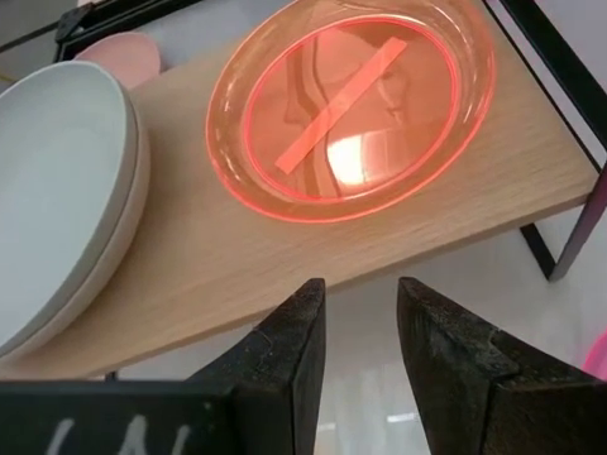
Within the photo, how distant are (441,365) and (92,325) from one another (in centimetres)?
21.4

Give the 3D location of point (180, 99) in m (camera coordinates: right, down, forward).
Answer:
(-0.083, -0.087, 0.283)

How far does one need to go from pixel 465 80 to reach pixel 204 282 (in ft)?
0.55

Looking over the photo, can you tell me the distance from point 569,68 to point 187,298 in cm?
19.8

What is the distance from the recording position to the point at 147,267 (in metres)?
0.23

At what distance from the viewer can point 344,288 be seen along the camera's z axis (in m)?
0.19

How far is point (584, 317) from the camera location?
267 mm

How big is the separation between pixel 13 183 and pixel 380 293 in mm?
278

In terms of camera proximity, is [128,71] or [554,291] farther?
[128,71]

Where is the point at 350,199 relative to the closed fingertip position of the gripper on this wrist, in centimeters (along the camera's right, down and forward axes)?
(0.7, -3.4, 8.9)

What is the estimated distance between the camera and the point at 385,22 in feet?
0.76

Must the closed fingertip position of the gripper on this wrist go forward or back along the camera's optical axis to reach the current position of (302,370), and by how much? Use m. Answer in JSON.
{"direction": "back", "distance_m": 0.041}

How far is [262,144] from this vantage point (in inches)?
9.18

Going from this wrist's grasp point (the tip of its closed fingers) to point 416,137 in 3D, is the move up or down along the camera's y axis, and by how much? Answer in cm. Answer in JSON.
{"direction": "up", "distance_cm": 6.4}

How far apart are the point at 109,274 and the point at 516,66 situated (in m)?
0.23

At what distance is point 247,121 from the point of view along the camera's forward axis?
243 millimetres

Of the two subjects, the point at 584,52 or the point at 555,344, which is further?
the point at 584,52

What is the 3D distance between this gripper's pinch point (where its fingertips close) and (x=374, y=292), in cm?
22.7

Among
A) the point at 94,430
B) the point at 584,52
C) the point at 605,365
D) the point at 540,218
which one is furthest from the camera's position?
the point at 584,52

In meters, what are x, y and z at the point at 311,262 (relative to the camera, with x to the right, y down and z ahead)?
(0.004, 0.017, 0.197)

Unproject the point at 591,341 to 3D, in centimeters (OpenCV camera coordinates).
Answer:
(19.3, 7.7, 26.1)

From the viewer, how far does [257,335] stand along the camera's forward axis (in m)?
0.07

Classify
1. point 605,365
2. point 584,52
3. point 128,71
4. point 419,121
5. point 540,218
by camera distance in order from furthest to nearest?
1. point 128,71
2. point 584,52
3. point 605,365
4. point 419,121
5. point 540,218

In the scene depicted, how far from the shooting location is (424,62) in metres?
0.21

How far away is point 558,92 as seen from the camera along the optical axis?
18.2 centimetres

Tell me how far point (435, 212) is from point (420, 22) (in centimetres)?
11.2

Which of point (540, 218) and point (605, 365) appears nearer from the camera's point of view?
point (540, 218)
